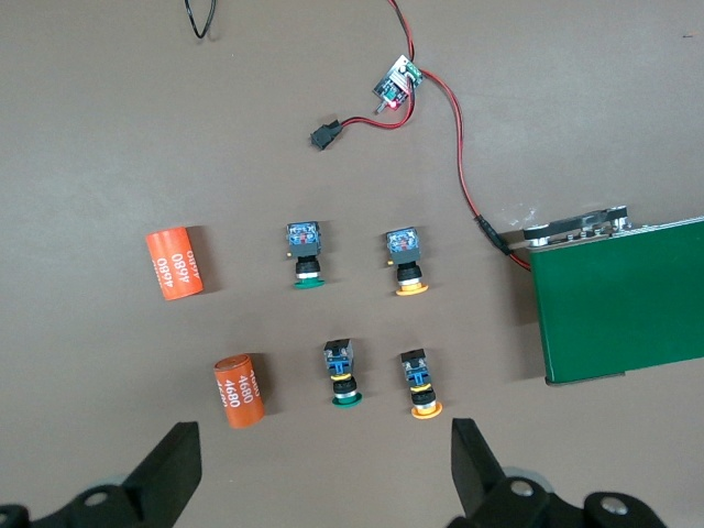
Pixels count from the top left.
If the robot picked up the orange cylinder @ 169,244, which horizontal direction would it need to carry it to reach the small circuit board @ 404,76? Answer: right
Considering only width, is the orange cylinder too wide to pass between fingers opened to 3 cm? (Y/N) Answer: Y
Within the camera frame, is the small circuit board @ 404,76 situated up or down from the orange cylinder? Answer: up
